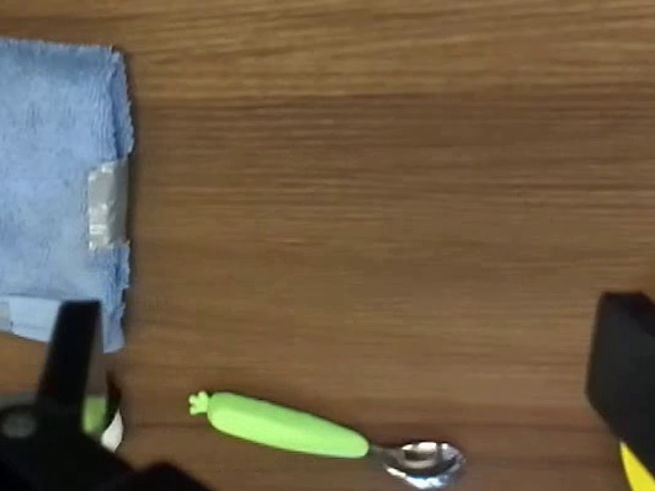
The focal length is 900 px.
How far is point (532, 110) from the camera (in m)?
0.41
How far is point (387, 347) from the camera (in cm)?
47.0
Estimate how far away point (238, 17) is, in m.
0.43
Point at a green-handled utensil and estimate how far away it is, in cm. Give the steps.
Location: (259, 421)
Edges: (189, 410), (462, 472)
Apparent size = sqrt((462 - 189)**2 + (472 - 410)**2) = 280 px
Real size ~ 15.0 cm
Depth = focal length * real size / apparent size = 900 * 15.0 / 280 = 48.2 cm
